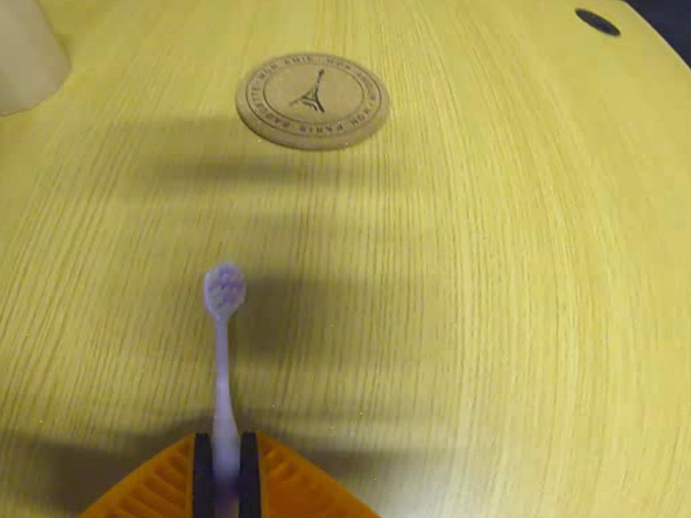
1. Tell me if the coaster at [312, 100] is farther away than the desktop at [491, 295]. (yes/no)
Yes.
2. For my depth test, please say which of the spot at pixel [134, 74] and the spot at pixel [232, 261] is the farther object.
The spot at pixel [134, 74].
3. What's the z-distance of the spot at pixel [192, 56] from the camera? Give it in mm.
About 256 mm.
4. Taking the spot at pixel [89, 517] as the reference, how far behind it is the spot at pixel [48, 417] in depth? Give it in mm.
About 67 mm.
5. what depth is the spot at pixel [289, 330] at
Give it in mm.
About 183 mm.
